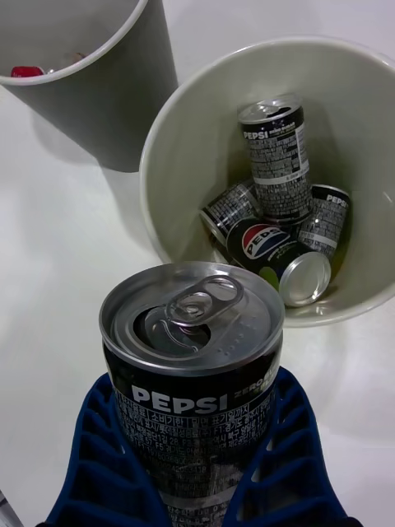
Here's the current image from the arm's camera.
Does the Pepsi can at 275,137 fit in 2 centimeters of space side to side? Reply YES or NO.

NO

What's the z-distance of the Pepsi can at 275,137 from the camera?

27.5 centimeters

